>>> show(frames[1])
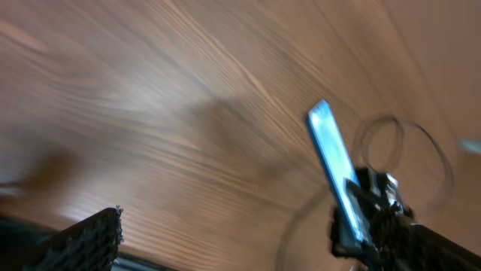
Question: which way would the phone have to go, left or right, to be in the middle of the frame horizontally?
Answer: left

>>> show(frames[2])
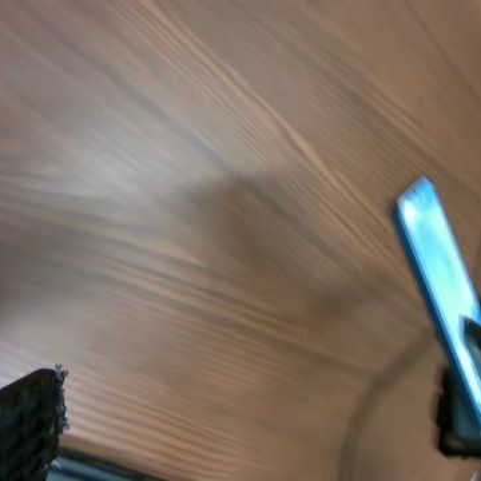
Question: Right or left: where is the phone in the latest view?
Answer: right

